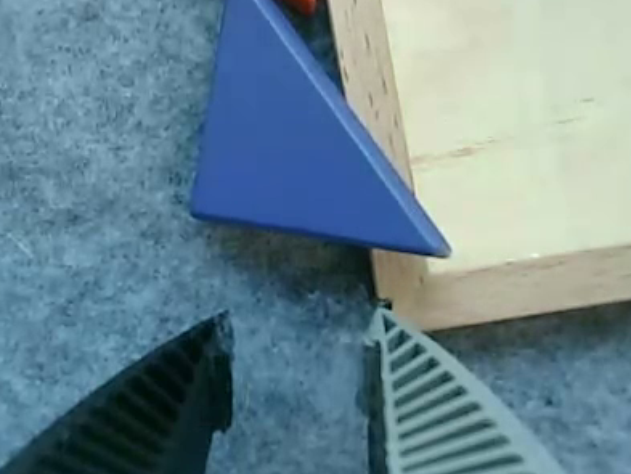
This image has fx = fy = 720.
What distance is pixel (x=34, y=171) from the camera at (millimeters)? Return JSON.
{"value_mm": 138}
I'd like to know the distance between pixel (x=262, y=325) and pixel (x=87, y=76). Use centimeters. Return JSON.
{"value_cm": 6}
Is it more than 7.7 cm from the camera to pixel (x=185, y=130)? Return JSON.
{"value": true}
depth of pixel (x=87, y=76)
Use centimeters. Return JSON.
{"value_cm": 14}
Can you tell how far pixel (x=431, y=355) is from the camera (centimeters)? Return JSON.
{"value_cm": 11}
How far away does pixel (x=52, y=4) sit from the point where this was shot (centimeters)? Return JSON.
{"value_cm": 14}
